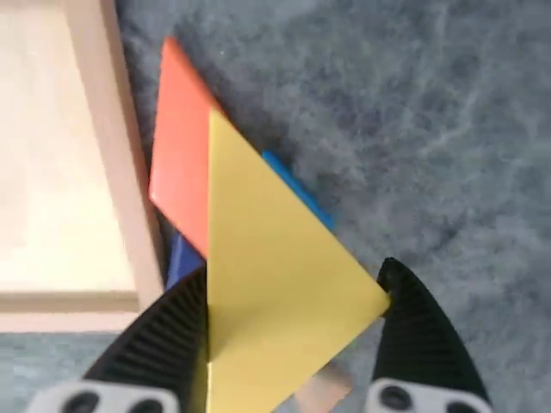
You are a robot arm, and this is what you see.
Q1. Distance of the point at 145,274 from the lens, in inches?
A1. Around 5.5 in

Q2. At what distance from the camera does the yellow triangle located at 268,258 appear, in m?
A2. Around 0.106 m

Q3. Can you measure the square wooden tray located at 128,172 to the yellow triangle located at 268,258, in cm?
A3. Around 5.2 cm

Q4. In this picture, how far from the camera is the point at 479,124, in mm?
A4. Around 121 mm

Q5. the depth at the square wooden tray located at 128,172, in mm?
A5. Around 120 mm

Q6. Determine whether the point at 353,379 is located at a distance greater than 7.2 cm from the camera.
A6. Yes

